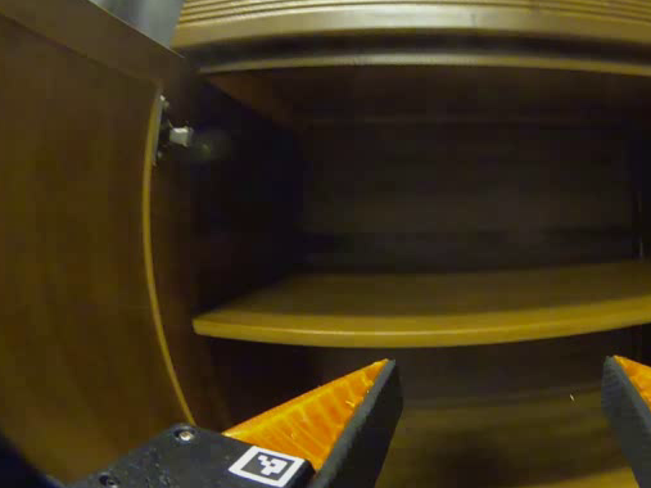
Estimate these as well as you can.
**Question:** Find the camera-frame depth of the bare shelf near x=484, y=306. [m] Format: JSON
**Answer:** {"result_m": 0.317}

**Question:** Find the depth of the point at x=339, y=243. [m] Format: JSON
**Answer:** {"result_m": 0.602}

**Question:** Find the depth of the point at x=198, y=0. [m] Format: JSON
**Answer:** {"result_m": 0.266}

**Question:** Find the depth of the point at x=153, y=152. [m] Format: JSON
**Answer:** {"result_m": 0.271}

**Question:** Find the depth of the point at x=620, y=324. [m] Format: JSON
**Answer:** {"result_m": 0.232}

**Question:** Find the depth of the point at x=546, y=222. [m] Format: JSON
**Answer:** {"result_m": 0.526}

